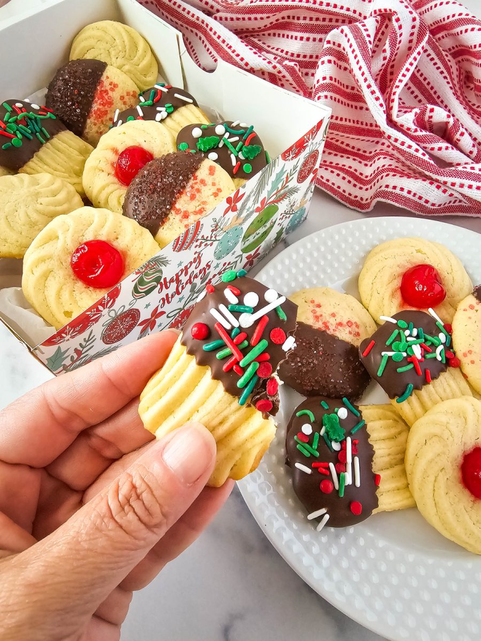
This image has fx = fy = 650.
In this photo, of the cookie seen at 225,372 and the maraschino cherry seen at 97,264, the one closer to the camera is the cookie.
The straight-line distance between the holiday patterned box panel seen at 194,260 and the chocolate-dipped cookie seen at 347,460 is 10.0 centimeters.
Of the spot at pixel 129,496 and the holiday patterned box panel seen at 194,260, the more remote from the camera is the holiday patterned box panel seen at 194,260.
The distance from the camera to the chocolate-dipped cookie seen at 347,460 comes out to 24.8 centimeters.
